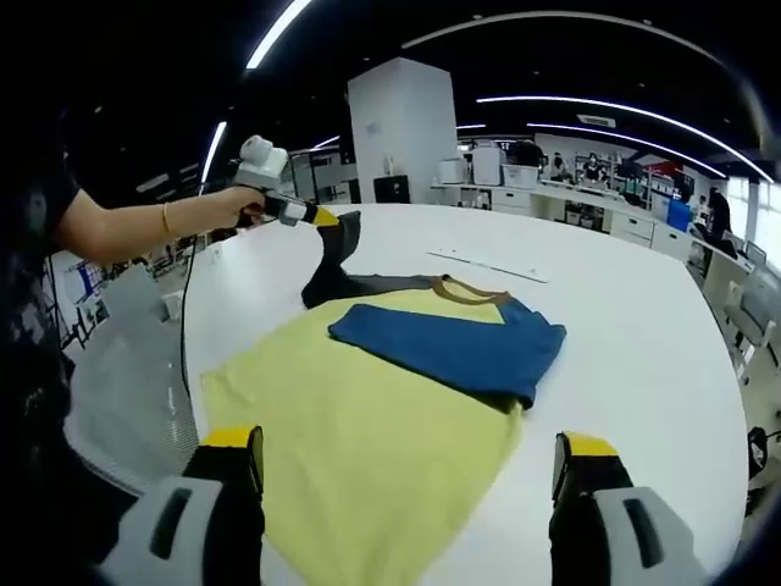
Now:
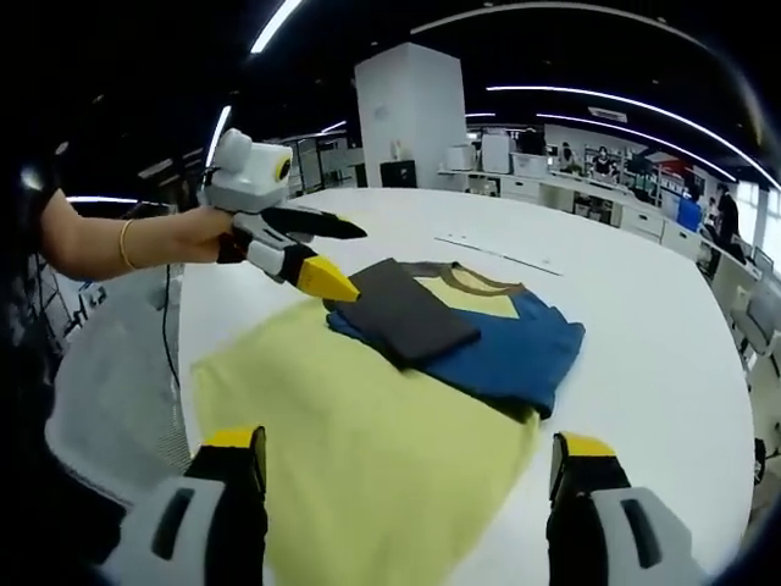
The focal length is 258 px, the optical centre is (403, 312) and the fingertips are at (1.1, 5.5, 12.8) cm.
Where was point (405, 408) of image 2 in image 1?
[401, 404]
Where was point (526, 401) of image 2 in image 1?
[509, 394]
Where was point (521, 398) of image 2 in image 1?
[505, 392]
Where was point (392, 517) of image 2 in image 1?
[390, 501]
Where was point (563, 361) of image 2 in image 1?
[544, 360]
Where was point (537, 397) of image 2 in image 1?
[520, 391]
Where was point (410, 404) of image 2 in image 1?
[405, 402]
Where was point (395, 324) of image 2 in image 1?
[390, 332]
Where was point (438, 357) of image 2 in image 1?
[430, 359]
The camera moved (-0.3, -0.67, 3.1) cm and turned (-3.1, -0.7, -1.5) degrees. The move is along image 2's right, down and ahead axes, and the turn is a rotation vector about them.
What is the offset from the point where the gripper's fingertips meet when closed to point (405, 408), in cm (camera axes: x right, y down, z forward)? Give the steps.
Same point in image 1: (401, 404)
Lens distortion: small
With the camera's turn undone = (401, 404) rotated by (3.1, 0.7, 1.5) degrees = (402, 389)
Shift in y = 389 − 408 = -19 px
Pixels from centre = 389 − 312 = 77 px
Depth = (focal length × move down − pixels from centre × move ahead) ÷ shift = (258 × (-0.67) − 77 × 3.1) ÷ (-19) = (-172.86 − 238.7) ÷ (-19) = -411.56 ÷ (-19) = 21.7 cm
Right of the camera ≈ 0.2 cm
Down from the camera ≈ 8.4 cm
From the fingertips = (right, down, depth) − fingertips = (0.2, 8.4, 21.7) − (1.1, 5.5, 12.8) = (-0.9, 2.9, 8.9) cm
Between the fingers? no
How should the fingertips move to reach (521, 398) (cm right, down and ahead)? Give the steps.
Same point in image 1: (505, 392)
Lens distortion: too large to triangulate
Depth by eye ≈ 19.7 cm
Right of the camera ≈ 10.1 cm
Down from the camera ≈ 7.4 cm
From the fingertips = (right, down, depth) − fingertips = (10.1, 7.4, 19.7) − (1.1, 5.5, 12.8) = (9.0, 1.9, 6.9) cm
Between the fingers? no
